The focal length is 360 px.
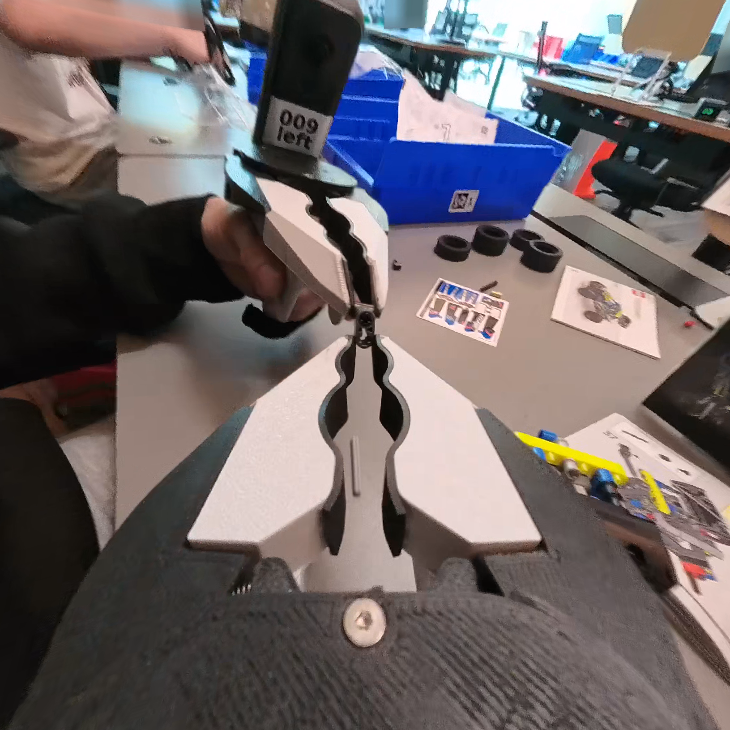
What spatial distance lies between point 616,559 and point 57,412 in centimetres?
104.5

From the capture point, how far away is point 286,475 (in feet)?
0.25

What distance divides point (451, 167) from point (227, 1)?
1399 mm

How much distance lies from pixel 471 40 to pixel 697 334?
13.980ft

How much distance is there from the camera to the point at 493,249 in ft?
1.49

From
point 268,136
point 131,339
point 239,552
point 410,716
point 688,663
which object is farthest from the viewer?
point 131,339

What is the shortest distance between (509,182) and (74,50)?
35.91 inches

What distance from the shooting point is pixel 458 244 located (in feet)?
1.49

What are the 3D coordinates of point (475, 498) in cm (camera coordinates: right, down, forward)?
(2.2, 2.6, 7.1)

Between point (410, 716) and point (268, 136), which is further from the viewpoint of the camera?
point (268, 136)

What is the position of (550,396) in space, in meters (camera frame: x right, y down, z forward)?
(0.151, 0.026, 0.294)

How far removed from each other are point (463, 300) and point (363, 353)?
0.470ft

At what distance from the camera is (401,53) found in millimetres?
2852

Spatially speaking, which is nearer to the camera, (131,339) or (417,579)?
(417,579)

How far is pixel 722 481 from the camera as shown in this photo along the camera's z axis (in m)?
0.26

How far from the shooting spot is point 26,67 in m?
0.77

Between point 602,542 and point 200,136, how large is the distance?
2.613 feet

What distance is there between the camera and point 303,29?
0.19 metres

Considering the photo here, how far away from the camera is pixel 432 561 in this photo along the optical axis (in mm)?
70

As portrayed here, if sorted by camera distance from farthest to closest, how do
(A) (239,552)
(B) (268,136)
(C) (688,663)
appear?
(B) (268,136)
(C) (688,663)
(A) (239,552)

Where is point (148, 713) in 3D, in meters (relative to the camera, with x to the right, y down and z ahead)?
(-0.025, 0.040, 0.041)

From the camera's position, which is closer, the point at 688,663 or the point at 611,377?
the point at 688,663

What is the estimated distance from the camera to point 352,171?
1.551ft
